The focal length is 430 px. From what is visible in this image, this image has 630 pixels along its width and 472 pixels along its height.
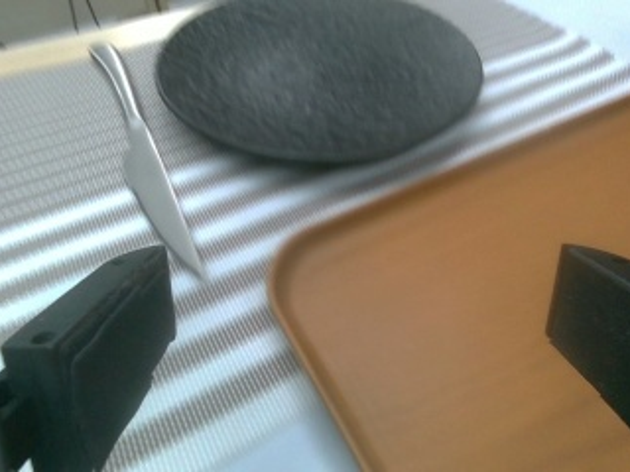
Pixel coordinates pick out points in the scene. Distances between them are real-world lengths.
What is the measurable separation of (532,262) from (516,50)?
20.7cm

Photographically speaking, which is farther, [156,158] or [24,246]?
[156,158]

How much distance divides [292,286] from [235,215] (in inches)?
2.14

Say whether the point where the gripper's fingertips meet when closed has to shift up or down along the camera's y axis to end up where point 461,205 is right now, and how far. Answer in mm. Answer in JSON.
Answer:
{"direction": "up", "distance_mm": 23}

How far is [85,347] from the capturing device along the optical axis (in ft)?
0.21

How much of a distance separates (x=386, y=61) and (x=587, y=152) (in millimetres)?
139

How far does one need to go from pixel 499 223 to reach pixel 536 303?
0.05 m

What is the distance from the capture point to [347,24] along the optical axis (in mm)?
315

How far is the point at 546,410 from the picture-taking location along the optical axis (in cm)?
16.0

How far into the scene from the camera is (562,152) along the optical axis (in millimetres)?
249

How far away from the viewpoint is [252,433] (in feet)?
0.51

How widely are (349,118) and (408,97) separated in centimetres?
4.4

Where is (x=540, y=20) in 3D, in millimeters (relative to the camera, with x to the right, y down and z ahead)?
(192, -183, 359)

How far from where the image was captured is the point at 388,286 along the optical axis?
191 millimetres

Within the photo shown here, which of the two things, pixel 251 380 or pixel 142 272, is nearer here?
pixel 142 272

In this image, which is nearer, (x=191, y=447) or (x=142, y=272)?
(x=142, y=272)

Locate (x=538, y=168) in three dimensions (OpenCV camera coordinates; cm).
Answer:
(12.6, -3.8, 23.9)

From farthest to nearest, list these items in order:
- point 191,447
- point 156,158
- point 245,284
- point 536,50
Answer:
point 536,50 > point 156,158 > point 245,284 > point 191,447

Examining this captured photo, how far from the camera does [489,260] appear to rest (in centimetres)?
20.0

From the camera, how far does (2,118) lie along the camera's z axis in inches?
10.50

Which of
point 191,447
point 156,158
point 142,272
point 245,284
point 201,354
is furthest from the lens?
point 156,158

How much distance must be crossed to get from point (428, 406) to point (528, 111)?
211mm

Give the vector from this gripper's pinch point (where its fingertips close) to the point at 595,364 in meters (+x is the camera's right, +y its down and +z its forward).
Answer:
(0.044, 0.018, -0.032)

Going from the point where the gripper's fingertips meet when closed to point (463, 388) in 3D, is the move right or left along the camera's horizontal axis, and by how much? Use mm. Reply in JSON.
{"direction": "right", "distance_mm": 47}

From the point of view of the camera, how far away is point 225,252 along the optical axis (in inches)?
8.06

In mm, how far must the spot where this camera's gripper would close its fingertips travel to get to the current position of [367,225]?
99

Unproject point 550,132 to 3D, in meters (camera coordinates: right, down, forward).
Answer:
(0.140, -0.061, 0.251)
